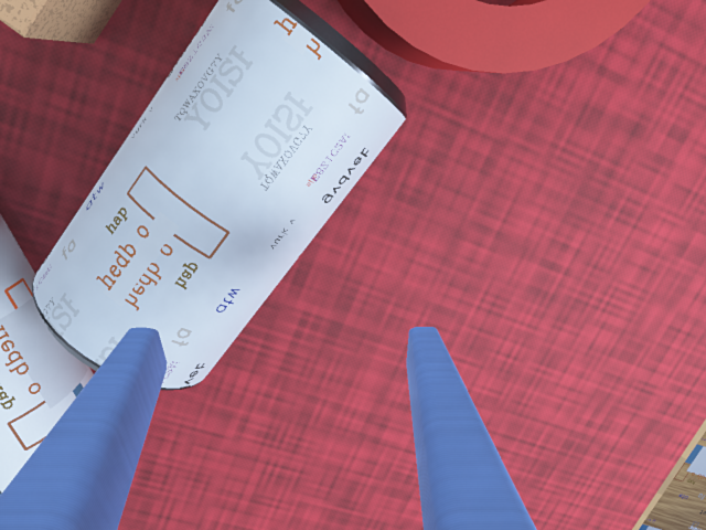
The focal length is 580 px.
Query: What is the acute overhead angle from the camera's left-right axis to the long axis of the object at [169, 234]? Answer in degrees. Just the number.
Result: 52
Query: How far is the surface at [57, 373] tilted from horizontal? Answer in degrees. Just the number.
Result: 67
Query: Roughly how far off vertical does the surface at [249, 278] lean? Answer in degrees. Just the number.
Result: 52
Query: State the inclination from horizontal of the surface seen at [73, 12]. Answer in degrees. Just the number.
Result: 90
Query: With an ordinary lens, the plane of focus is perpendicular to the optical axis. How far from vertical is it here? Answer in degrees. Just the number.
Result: 69
